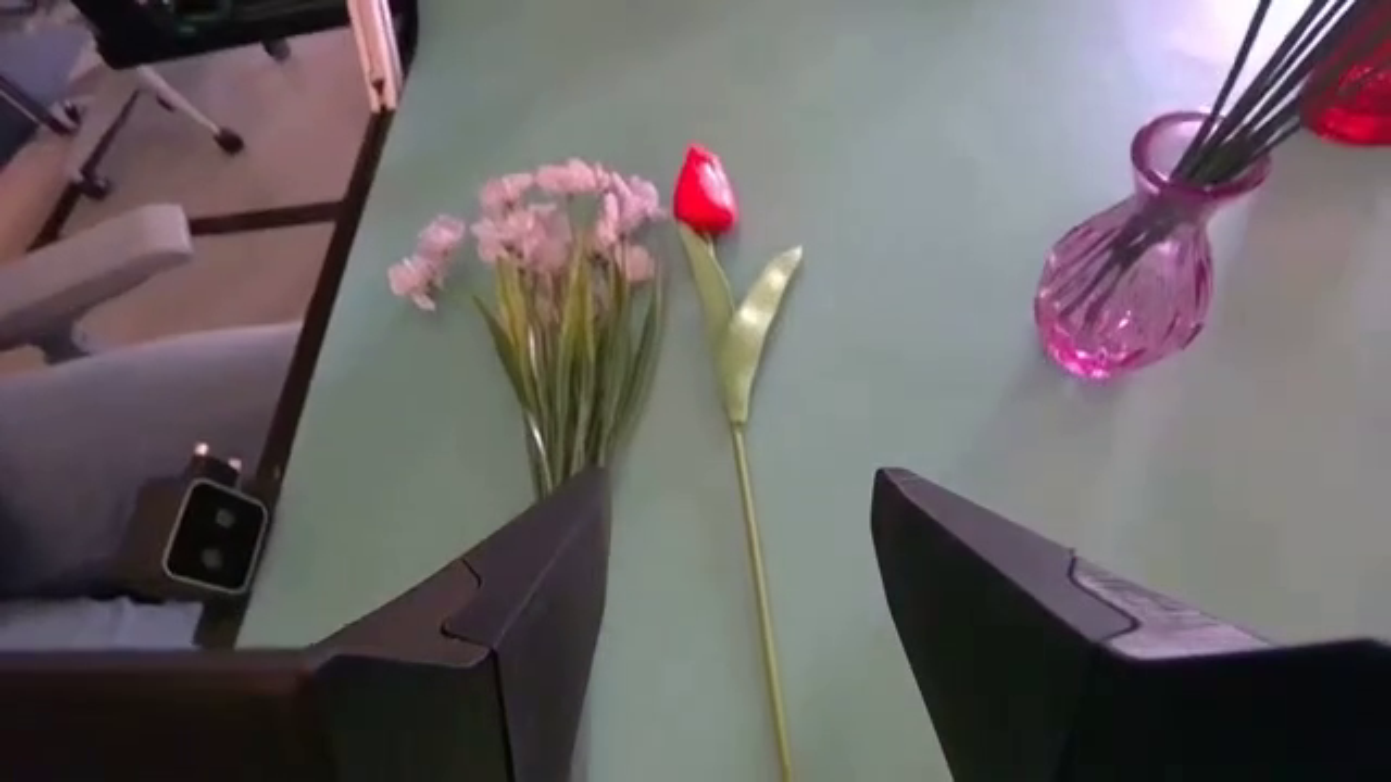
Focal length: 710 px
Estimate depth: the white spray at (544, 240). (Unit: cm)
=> 35.2 cm
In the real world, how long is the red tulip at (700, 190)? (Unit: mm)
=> 42 mm
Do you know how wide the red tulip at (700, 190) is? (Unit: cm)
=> 3.0 cm
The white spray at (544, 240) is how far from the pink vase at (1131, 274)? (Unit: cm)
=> 25.7 cm
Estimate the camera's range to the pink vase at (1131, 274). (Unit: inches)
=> 10.3 in
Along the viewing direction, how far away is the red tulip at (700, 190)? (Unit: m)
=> 0.365 m
